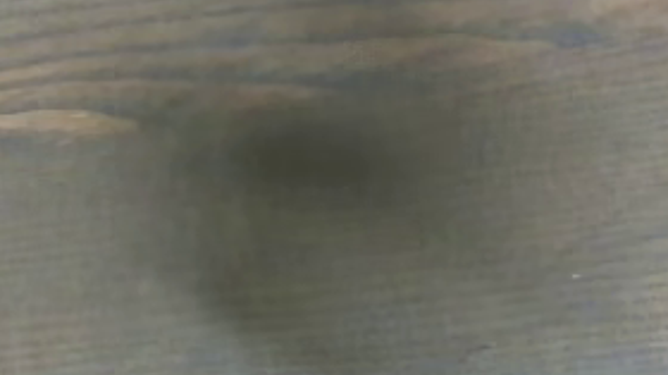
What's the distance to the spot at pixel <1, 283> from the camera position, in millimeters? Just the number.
285

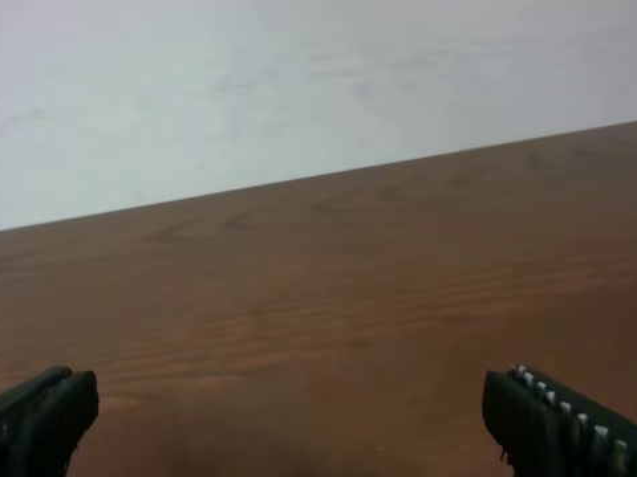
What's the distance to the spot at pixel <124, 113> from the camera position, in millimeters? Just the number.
527

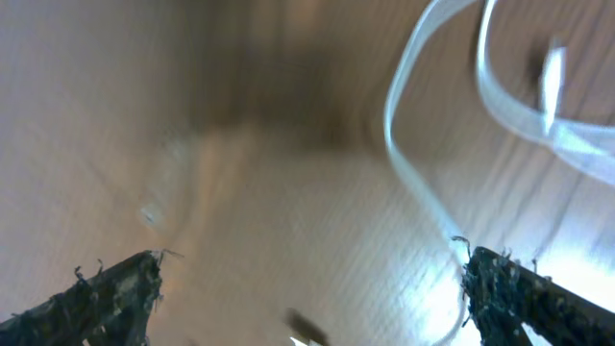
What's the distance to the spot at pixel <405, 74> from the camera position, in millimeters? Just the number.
167

